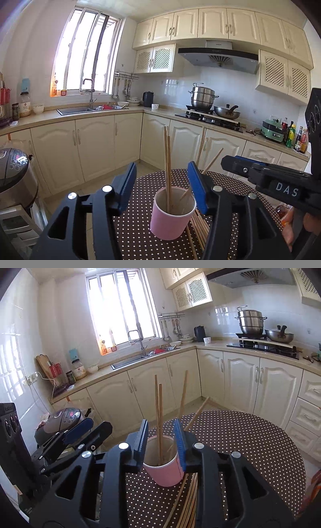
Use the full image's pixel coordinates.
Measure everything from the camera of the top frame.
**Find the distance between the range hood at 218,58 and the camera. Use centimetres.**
117.0 centimetres

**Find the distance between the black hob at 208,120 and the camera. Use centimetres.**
135.0 centimetres

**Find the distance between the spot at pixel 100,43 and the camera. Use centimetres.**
138.7 centimetres

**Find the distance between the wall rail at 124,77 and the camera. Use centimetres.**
191.2 centimetres

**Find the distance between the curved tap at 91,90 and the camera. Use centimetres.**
145.1 centimetres

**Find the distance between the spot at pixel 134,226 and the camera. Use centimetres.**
24.4 centimetres

